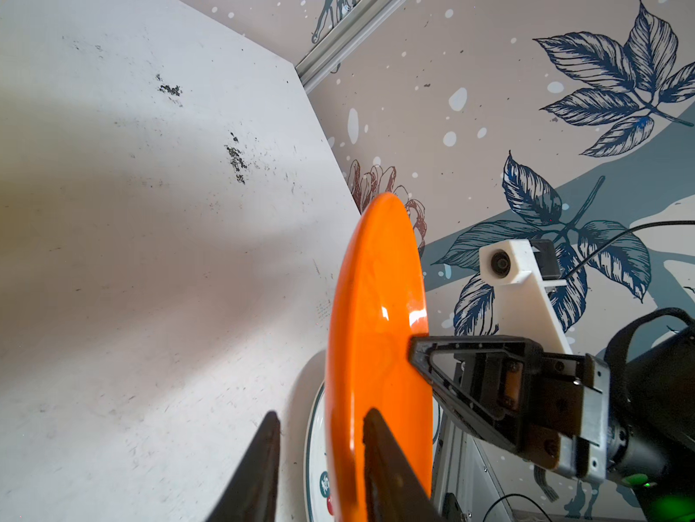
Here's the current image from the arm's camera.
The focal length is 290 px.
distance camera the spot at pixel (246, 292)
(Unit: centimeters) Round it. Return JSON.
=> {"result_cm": 28}
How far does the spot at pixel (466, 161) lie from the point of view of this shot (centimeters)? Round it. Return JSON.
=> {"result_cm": 55}
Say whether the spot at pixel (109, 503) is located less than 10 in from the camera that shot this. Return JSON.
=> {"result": true}
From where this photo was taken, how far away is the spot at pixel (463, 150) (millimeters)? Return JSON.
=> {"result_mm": 545}
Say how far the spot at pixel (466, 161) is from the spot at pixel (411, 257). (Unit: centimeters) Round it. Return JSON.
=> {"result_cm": 41}
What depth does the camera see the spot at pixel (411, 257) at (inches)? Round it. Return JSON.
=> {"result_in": 8}
